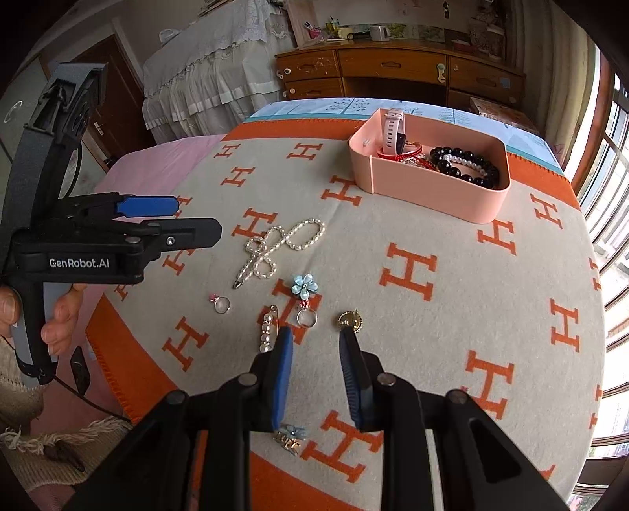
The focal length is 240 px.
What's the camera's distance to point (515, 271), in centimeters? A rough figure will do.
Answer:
17 cm
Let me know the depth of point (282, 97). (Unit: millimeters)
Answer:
1145 mm
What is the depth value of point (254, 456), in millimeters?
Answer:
140 mm
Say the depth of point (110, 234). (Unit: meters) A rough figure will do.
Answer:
0.08 m
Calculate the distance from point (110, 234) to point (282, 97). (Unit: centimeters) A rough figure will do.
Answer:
147 cm
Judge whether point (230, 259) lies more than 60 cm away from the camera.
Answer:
no
